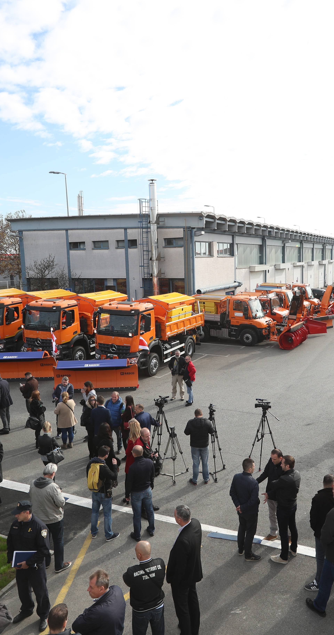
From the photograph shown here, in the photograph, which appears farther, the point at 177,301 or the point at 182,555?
the point at 177,301

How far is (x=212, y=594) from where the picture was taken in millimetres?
5340

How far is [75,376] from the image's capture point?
13812 millimetres

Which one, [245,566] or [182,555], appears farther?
[245,566]

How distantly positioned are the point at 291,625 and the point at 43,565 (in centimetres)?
299

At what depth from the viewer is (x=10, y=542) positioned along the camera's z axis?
504cm

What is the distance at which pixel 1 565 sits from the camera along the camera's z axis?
609 centimetres

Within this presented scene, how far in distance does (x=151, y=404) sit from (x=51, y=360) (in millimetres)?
4599

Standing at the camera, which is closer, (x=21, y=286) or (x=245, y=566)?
(x=245, y=566)

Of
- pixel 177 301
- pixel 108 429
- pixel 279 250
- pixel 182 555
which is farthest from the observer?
pixel 279 250

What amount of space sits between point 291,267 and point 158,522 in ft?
151

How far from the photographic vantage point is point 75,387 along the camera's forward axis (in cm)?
1393

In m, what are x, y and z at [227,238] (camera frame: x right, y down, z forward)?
(4.66, -6.14, 32.78)

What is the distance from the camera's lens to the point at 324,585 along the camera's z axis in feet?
16.3

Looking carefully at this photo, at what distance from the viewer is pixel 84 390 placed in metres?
10.5

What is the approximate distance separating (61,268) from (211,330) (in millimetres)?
14087

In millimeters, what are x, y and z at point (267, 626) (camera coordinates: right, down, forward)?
(1158, 3539, 4848)

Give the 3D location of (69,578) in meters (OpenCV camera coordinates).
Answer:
(-1.33, 3.57, 5.79)

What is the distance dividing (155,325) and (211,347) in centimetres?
587

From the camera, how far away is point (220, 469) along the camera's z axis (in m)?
8.84

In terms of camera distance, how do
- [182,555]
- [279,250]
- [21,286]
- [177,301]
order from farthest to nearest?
1. [279,250]
2. [21,286]
3. [177,301]
4. [182,555]

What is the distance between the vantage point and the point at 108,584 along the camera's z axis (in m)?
4.33

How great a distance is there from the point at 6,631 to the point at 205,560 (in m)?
2.67
